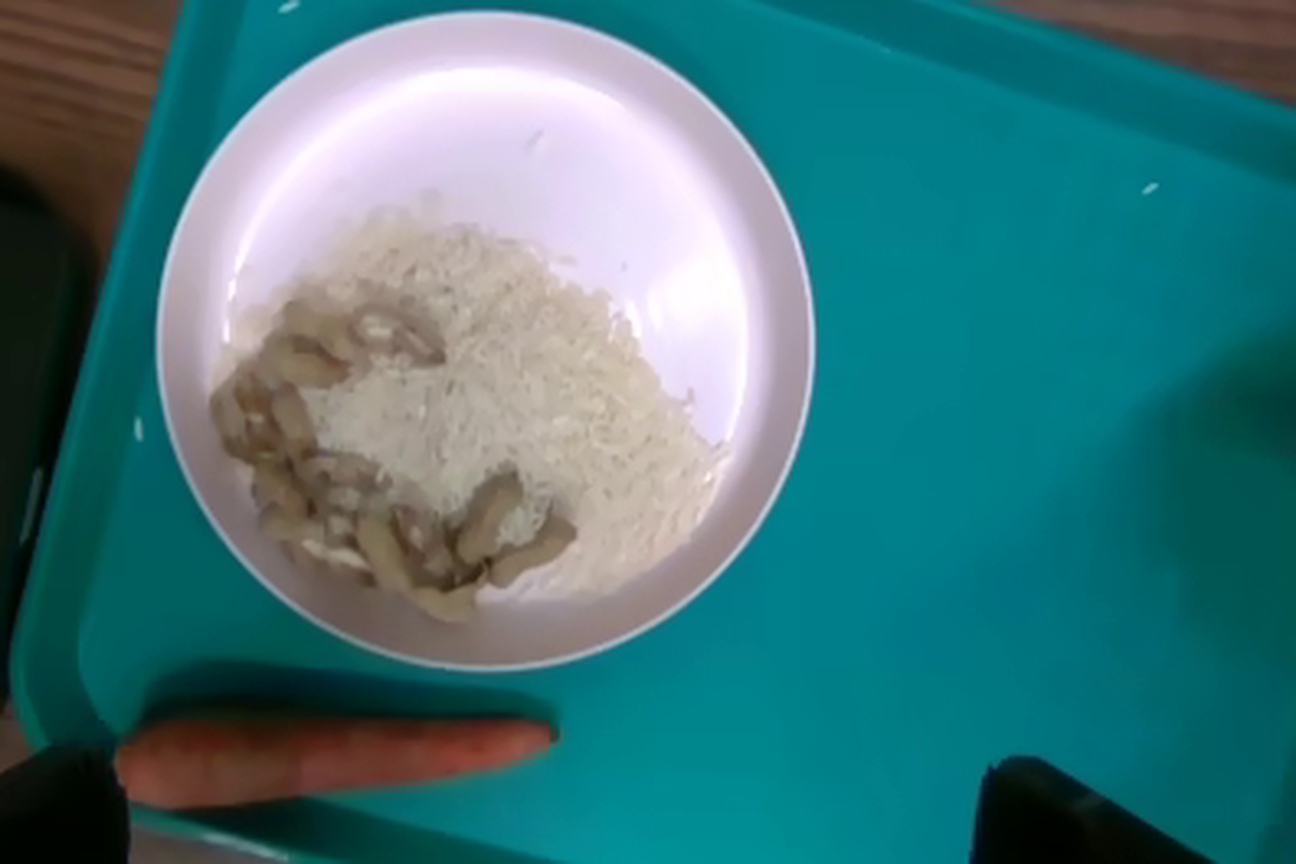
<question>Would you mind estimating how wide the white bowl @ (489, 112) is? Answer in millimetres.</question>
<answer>186mm</answer>
